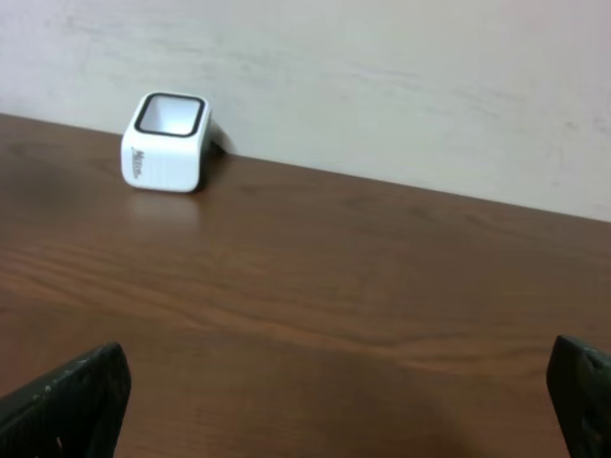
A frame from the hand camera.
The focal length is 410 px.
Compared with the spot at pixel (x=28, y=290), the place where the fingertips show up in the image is lower.
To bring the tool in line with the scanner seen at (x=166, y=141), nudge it left.
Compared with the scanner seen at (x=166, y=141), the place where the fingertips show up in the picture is lower.
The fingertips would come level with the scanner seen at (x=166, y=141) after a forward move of 0.381 meters.
